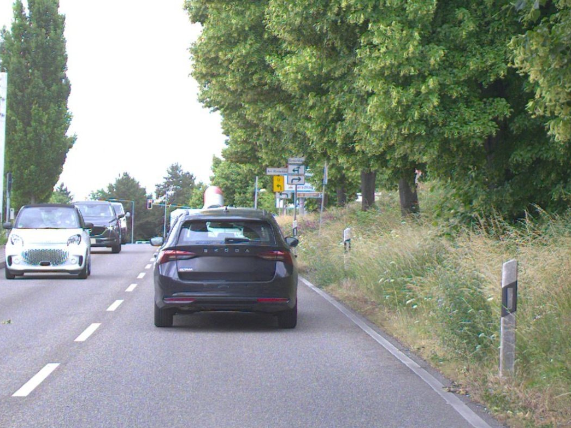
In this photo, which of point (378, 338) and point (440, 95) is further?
point (440, 95)

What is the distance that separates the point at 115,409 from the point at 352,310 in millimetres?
13535

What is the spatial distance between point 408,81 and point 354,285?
885cm

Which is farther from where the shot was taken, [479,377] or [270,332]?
[270,332]

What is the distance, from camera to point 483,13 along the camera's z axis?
25.5 meters

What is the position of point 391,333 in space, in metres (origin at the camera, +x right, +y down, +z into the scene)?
(1.28, 1.44, 22.71)

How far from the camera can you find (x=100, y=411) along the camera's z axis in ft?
45.9

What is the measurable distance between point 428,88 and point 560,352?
9.83m

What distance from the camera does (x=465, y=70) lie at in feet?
83.4

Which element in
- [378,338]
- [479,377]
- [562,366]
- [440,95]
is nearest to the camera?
[562,366]

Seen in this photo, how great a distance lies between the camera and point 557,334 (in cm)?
1593

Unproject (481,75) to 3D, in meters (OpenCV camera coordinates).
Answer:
(2.64, -1.85, 25.27)

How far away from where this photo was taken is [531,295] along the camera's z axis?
668 inches

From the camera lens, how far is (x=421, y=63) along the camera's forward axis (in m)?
24.9

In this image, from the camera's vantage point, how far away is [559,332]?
15757 mm

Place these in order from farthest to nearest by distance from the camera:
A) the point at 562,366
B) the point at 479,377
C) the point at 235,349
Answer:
the point at 235,349 → the point at 479,377 → the point at 562,366

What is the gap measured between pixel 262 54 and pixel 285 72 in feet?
2.22

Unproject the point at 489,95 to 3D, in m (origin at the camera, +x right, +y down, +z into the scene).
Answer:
(2.77, -1.60, 25.47)

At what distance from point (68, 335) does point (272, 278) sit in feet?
8.15

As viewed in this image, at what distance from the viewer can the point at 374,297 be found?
99.9 ft

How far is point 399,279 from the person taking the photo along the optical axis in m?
30.4

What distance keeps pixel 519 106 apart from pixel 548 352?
10.0 m

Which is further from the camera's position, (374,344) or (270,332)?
(270,332)
